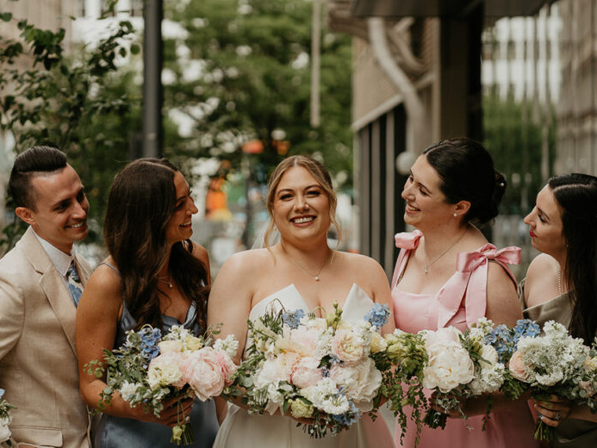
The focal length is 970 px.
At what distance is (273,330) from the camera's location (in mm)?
3419

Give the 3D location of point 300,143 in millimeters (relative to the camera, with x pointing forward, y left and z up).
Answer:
(34946, -60, 2901)

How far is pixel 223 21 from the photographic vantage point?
36.5m

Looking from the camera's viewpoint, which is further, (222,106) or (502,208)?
(222,106)

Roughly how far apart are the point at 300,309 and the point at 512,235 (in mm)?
6609

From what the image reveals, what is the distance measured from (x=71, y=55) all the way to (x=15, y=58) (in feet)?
5.35

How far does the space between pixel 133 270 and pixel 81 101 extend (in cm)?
333

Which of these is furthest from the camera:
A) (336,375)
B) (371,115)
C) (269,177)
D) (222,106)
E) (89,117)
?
(222,106)

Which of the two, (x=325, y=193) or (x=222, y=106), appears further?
(x=222, y=106)

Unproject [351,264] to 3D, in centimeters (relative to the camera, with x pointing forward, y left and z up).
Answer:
(392, -21, -16)

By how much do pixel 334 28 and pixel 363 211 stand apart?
9530mm

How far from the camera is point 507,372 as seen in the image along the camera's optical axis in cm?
348

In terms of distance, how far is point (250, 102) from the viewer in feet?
113

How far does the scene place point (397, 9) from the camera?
514 inches

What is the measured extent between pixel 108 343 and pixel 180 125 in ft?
114

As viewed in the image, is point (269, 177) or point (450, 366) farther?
point (269, 177)

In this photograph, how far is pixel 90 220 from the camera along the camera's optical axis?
461 inches

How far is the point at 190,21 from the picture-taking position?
36.3 meters

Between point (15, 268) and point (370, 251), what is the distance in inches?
812

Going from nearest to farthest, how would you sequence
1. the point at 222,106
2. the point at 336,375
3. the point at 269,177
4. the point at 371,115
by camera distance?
the point at 336,375 → the point at 269,177 → the point at 371,115 → the point at 222,106

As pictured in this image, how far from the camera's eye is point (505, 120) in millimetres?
10610

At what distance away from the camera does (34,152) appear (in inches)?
149

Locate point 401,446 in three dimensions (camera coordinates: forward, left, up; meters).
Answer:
(4.22, -0.44, -0.96)
